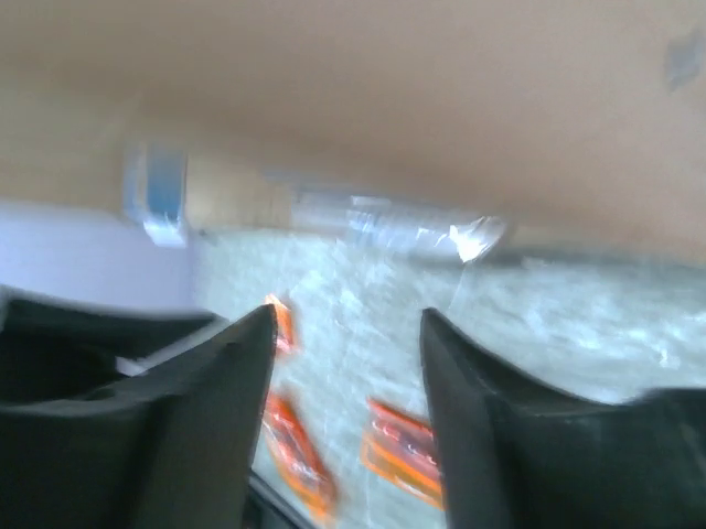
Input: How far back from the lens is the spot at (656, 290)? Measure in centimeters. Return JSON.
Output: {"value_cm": 26.2}
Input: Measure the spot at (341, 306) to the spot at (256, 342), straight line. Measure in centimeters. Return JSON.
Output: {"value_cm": 38.9}
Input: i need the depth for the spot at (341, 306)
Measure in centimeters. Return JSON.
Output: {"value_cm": 51.0}
